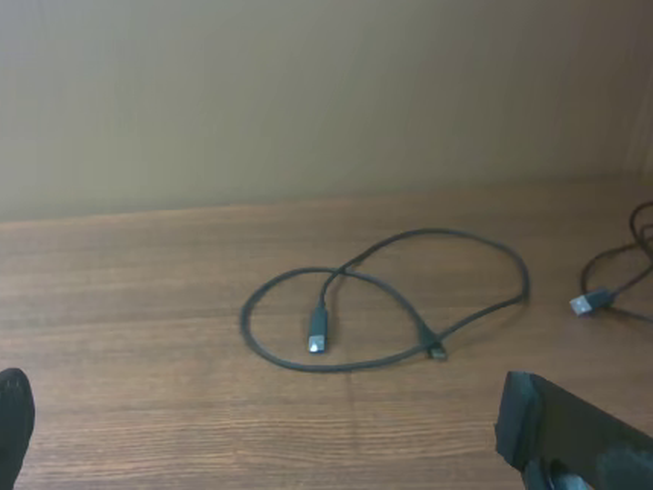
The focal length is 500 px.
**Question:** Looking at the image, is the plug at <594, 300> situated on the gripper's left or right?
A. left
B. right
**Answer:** B.

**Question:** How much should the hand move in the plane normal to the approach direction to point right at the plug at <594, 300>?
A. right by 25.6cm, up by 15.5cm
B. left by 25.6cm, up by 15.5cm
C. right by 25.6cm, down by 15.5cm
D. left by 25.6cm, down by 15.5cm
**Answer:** C.

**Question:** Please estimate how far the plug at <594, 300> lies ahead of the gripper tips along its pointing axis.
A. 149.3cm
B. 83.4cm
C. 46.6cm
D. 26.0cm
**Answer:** D.

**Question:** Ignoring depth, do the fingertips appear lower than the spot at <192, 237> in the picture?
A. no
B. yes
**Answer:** B.

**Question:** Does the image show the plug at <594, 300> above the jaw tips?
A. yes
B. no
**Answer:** A.

